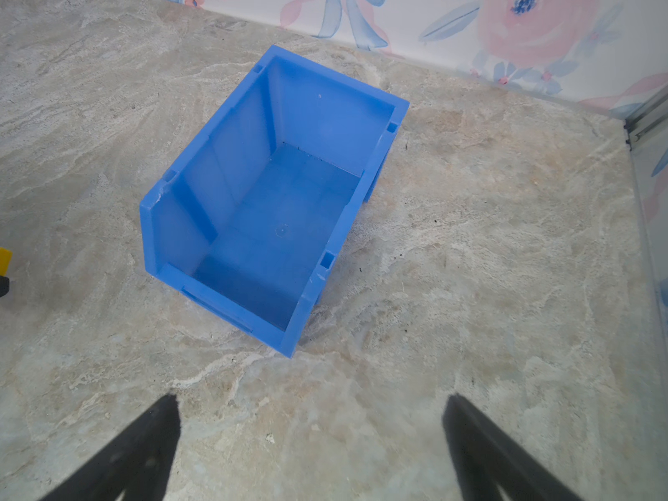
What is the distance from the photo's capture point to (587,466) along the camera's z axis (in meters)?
0.280

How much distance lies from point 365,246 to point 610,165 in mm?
372

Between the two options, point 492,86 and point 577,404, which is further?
point 492,86

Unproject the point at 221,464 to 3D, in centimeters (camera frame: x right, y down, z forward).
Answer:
(-10.2, 17.9, 24.6)

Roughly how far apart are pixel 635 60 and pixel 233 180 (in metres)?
0.581

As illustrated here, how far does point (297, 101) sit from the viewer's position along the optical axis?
0.311 m

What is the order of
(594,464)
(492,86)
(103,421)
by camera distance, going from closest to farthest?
(103,421) → (594,464) → (492,86)

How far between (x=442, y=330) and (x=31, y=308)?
43.5 cm

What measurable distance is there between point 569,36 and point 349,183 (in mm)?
379

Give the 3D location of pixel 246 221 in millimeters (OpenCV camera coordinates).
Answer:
(-106, -33, 329)

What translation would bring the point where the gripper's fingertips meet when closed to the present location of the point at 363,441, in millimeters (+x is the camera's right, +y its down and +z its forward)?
(35, 117, 171)

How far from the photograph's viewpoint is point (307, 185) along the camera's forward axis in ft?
1.163

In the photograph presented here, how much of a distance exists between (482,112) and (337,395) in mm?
423

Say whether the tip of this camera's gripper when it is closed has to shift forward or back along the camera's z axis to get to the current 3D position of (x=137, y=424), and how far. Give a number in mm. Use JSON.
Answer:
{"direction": "back", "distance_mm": 20}

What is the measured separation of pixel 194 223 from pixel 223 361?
13.2 centimetres

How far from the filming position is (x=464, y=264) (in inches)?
13.44

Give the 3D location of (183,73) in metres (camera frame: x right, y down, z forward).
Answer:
(-0.228, -0.250, 0.408)

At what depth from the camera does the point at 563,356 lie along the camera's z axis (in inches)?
12.39

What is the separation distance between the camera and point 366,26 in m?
0.465

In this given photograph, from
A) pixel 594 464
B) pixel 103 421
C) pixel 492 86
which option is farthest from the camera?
pixel 492 86

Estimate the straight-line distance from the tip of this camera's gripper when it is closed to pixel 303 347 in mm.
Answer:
201

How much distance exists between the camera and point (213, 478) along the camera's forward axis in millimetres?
242

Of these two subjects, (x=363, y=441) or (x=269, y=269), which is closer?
(x=363, y=441)

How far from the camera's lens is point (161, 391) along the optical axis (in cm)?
26.0

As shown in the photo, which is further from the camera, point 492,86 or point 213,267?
point 492,86

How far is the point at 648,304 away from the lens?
1.138ft

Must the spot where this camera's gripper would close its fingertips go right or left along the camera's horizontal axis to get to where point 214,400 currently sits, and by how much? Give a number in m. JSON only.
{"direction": "left", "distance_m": 0.107}
